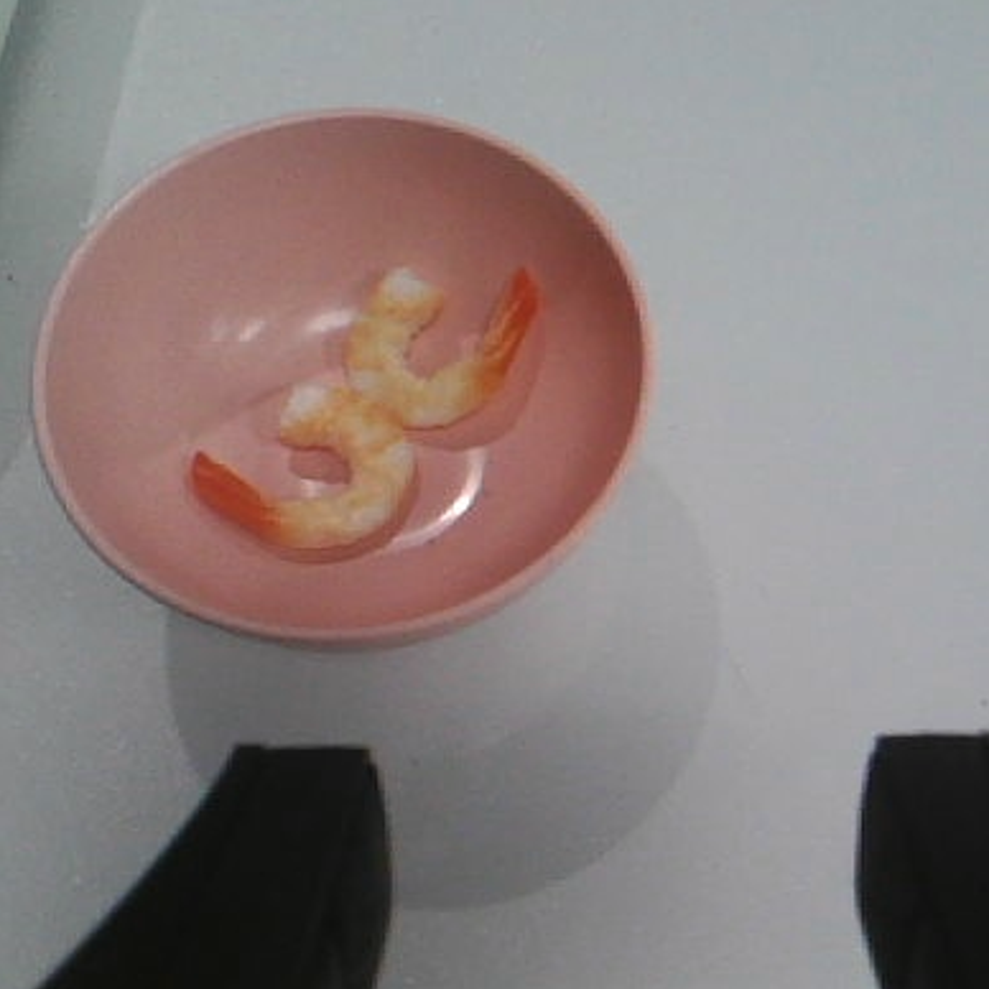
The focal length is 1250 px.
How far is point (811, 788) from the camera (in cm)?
30.4
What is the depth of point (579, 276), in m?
0.307
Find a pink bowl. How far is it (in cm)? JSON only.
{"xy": [212, 289], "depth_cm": 31.2}
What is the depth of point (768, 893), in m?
0.293
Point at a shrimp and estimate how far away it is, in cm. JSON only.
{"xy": [406, 302], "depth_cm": 32.8}
